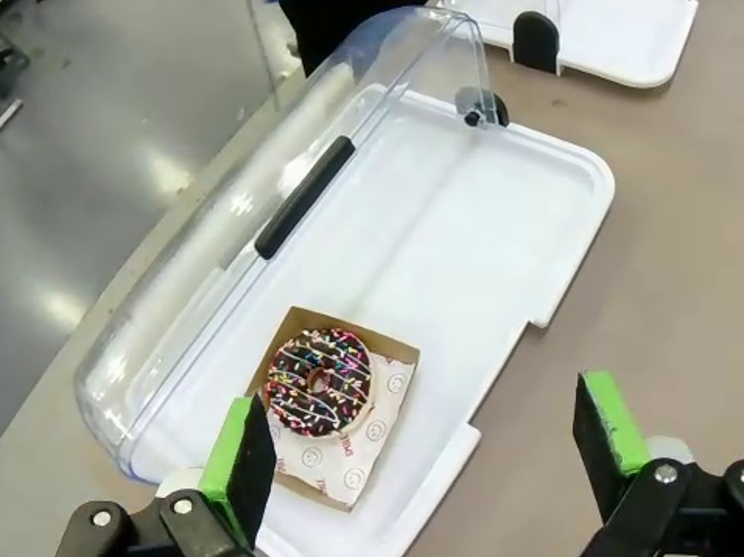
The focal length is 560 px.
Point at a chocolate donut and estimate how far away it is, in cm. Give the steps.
Position in the image: (316, 389)
Edge pixels: (317, 330), (317, 436)
Span in pixels = 436 − 330 = 106 px
Real span ≈ 8.9 cm
Depth = focal length × real span / span in pixels = 560 × 8.9 / 106 = 47.0 cm
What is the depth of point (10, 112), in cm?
244.8
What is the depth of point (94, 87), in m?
2.391
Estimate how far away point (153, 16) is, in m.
2.612
